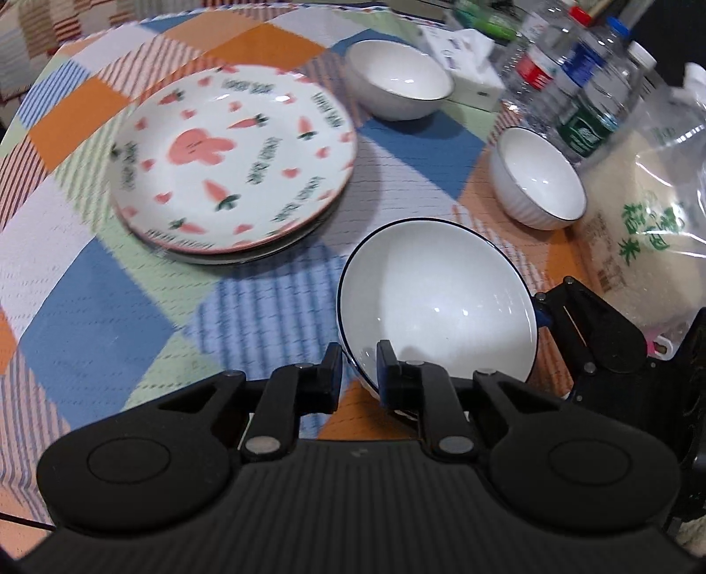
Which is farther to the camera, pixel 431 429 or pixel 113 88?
pixel 113 88

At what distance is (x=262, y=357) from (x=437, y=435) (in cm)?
17.3

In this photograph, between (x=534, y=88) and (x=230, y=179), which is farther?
(x=534, y=88)

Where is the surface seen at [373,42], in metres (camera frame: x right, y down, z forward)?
(0.018, -0.263, 0.308)

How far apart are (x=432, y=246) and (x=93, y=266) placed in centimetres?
26.0

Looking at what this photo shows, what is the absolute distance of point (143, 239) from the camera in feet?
0.583

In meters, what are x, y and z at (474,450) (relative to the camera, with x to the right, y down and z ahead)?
(0.025, 0.037, 0.059)

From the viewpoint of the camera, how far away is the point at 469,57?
35.1 centimetres

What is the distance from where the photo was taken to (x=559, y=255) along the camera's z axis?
1.059ft

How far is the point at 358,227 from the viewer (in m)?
0.273

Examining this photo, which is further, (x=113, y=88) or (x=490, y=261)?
(x=113, y=88)

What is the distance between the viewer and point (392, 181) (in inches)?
11.88

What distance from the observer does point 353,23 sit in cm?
42.5

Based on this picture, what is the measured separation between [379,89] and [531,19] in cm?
32.8

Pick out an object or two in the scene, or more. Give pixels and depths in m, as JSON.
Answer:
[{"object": "white blue-rimmed ceramic bowl", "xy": [437, 305], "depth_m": 0.206}]

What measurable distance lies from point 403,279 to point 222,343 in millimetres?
131

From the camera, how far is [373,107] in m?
0.302

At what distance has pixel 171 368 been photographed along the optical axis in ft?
0.642
